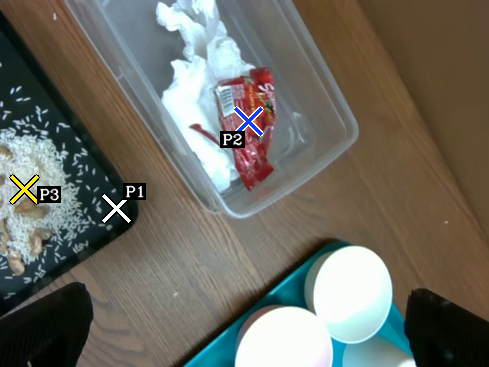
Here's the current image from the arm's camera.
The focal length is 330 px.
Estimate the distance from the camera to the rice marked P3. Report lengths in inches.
13.1 inches.

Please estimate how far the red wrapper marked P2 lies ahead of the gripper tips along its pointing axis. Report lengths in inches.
12.4 inches.

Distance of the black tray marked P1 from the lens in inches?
14.6 inches.

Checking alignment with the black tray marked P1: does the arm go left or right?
Left.

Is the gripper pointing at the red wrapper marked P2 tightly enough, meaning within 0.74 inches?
No.

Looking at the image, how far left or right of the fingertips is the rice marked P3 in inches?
Left: 8.9 inches.

